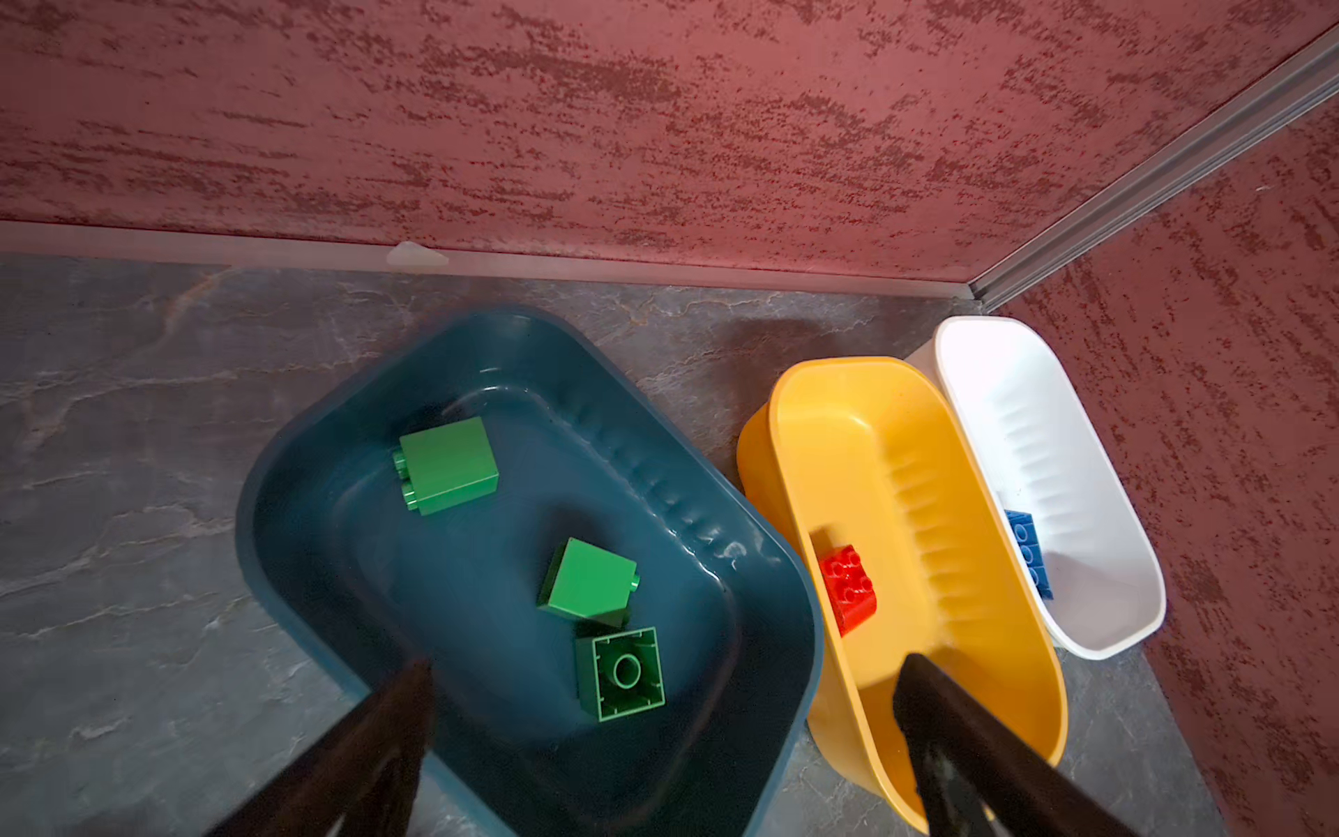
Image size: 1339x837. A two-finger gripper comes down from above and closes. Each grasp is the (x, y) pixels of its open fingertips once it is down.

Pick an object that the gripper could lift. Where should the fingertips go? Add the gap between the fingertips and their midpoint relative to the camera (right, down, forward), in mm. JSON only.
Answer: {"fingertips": [[600, 601], [616, 742]], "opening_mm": 61, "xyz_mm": [-29, 121, 242]}

